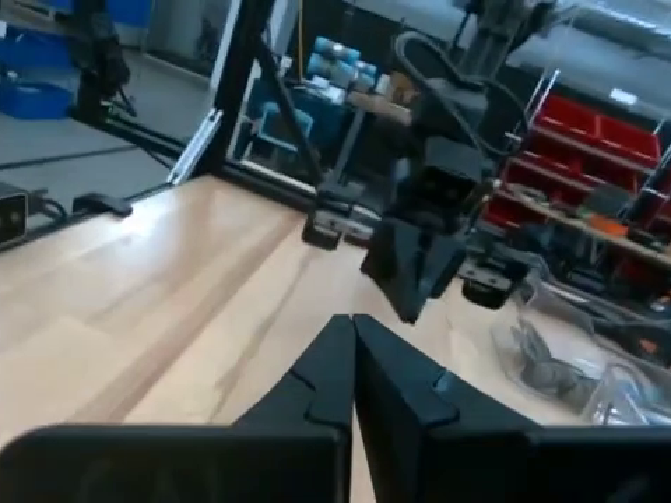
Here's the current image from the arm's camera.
The point at x=126, y=168 lies at roughly 316.7 centimeters from the camera.
The depth of the point at x=158, y=104 is 409.9 centimeters.
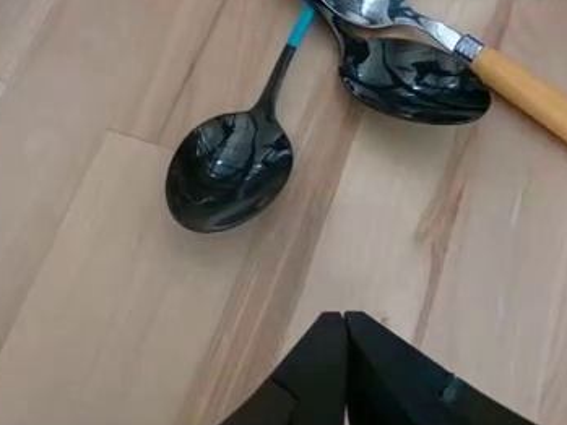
The point at x=44, y=93 lies at roughly 21.6 centimeters from the camera.
The depth of the point at x=476, y=300 is 19.2 centimeters.
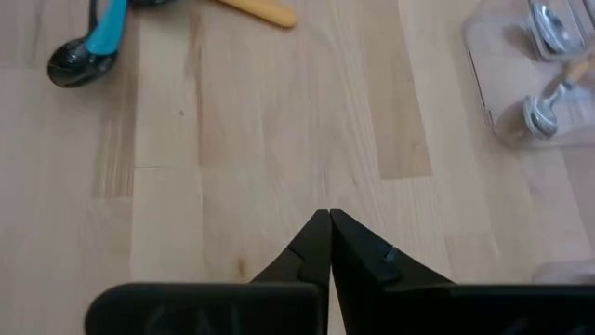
The point at x=398, y=149 lies at roughly 25.4 centimeters from the camera.
The depth of the point at x=464, y=221 is 24.7 centimeters.
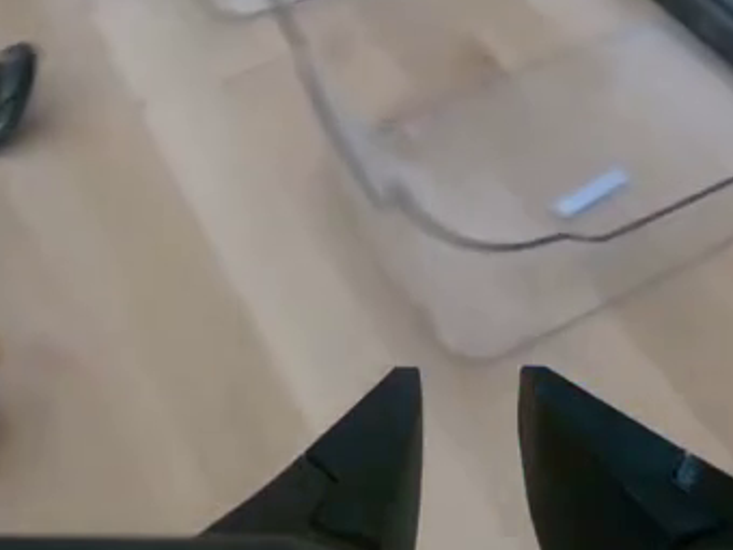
The point at x=201, y=484 lies at roughly 27.7 centimeters from the camera.
The depth of the point at x=149, y=389 is 30.0 centimeters.
